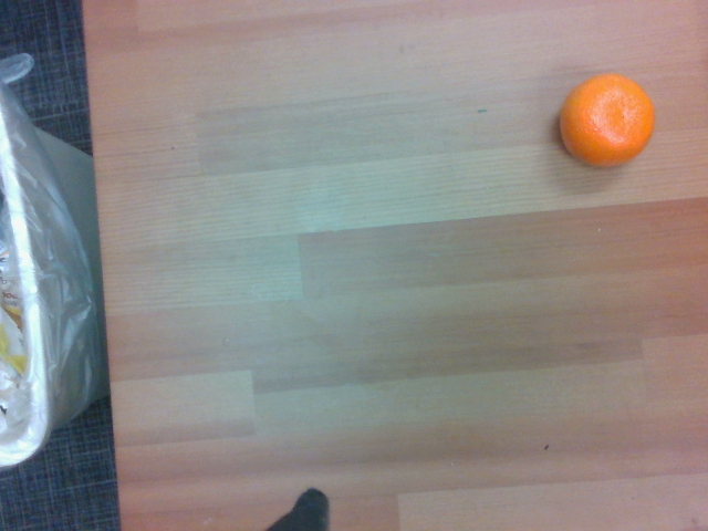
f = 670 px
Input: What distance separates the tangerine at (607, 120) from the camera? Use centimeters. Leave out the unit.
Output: 38.9
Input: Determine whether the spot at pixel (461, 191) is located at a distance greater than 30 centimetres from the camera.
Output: Yes
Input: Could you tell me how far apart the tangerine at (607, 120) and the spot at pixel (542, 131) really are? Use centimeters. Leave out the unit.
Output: 4.9
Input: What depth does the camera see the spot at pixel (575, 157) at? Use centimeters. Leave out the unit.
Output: 43.0
